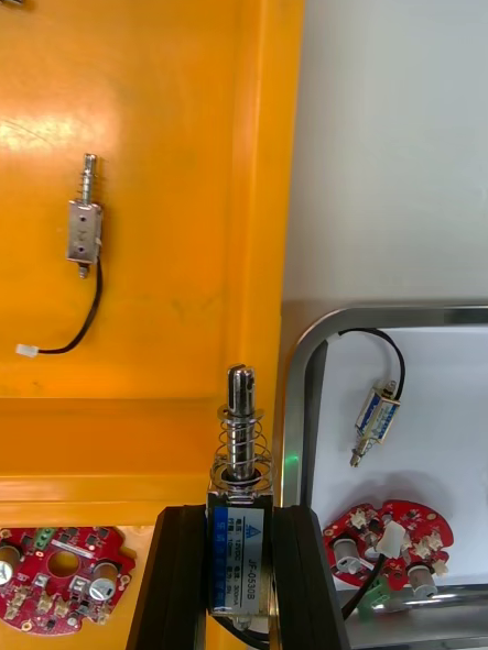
depth at the point at (353, 194) (centimeters) = 24
front-most of the point at (73, 297), the point at (148, 13) = point at (148, 13)
measured depth of the point at (466, 31) (centimeters) = 22
the point at (448, 132) depth estimate (centimeters) = 23
distance camera to the point at (236, 199) (centimeters) = 20
the point at (405, 464) distance from lens (centimeters) = 29
Distance (the point at (73, 297), the point at (448, 132)) (centimeters) = 22
